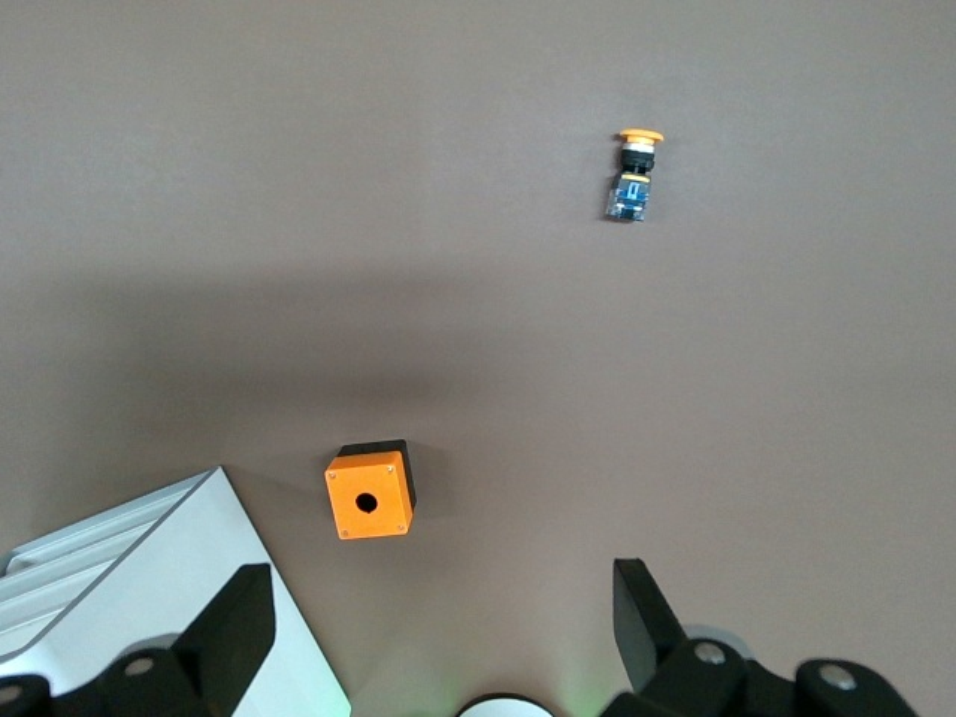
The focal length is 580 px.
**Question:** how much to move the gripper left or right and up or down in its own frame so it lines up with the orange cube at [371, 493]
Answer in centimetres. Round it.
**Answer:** The gripper should go 9cm to the left and 12cm down.

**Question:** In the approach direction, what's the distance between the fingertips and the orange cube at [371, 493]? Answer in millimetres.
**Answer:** Approximately 396mm.

